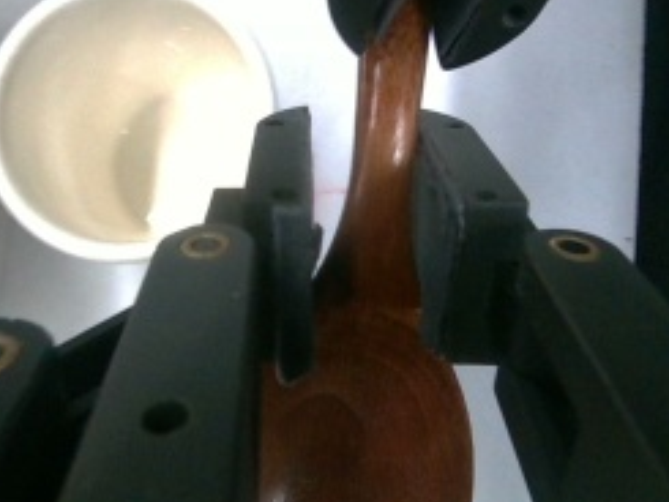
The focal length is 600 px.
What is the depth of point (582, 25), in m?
0.198
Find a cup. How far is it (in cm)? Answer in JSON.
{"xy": [126, 99], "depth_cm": 17.3}
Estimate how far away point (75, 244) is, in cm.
12.2
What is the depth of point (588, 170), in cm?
19.2
